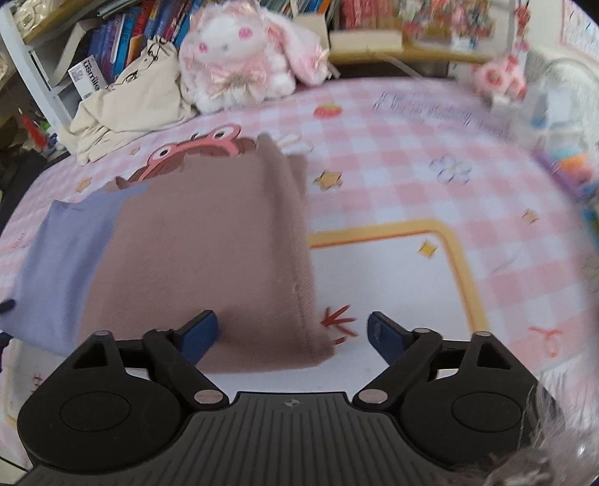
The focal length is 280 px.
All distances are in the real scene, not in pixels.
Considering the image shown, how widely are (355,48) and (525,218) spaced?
0.368 m

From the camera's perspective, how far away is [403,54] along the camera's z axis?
0.349m

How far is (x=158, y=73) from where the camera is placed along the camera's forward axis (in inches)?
14.43

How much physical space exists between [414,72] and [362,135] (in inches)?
8.55

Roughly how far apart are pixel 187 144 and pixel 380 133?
25.2cm

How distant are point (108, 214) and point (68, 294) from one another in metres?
0.100

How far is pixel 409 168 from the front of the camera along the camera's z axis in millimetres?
246

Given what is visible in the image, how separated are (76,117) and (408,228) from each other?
61.2 centimetres

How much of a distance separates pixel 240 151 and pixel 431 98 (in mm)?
280

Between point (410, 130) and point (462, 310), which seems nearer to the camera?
point (462, 310)

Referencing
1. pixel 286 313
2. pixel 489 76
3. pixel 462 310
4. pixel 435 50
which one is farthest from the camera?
pixel 435 50

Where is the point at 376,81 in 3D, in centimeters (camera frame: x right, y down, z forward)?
(13.3, -26.6, 36.7)

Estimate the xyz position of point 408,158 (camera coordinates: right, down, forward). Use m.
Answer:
(0.117, -0.092, 0.253)

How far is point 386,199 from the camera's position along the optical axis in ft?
0.747

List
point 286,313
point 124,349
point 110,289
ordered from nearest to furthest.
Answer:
point 124,349 < point 286,313 < point 110,289

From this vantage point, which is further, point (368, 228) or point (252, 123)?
point (252, 123)

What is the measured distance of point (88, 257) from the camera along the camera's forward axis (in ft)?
0.746

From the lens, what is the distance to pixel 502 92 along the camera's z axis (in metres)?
0.273

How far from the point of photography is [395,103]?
321 mm

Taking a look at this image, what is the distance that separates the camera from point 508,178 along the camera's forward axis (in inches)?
8.59

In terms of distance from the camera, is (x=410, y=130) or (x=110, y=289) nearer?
(x=110, y=289)

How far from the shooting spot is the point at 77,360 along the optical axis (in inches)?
2.44

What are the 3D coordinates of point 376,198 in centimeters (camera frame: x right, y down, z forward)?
(7.3, -4.5, 23.1)
